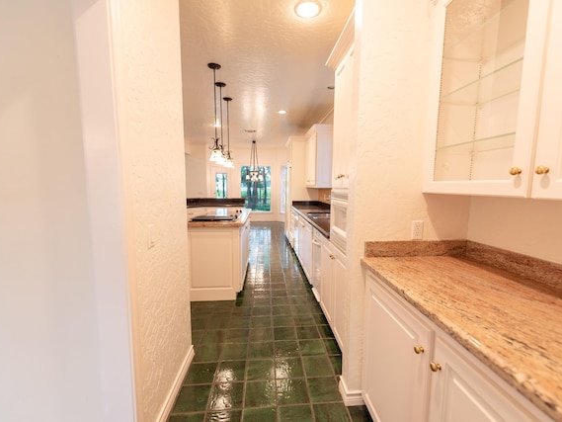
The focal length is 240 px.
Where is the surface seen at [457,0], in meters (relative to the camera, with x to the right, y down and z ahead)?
(0.90, -1.06, 1.20)

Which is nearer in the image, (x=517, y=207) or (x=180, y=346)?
(x=517, y=207)

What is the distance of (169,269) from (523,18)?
217 cm

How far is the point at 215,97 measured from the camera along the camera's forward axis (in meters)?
3.85

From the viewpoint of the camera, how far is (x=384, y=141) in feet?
4.51

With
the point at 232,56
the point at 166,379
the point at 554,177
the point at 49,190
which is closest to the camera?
the point at 554,177

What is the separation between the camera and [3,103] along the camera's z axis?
1.13 metres

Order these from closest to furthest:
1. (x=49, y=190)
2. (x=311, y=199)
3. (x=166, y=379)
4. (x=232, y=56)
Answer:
(x=49, y=190), (x=166, y=379), (x=232, y=56), (x=311, y=199)

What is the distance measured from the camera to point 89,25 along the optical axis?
0.91 m

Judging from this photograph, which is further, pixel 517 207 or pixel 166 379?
pixel 166 379

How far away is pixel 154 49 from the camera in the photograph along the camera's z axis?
50.8 inches

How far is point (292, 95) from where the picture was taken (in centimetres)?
371

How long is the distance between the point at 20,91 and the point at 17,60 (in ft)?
0.43

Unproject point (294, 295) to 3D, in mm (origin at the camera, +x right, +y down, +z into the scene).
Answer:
(177, 1058, 3001)

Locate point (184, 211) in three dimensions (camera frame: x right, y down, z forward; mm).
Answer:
(-715, 0, 1806)

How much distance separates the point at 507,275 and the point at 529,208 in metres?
0.34

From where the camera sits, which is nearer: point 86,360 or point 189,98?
point 86,360

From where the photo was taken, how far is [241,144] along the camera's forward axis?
317 inches

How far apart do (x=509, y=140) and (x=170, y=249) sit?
1.85 meters

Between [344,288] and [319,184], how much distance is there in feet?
8.85

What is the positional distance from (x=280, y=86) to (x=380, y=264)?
9.69 feet

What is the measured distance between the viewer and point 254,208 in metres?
8.86

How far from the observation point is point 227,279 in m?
2.90
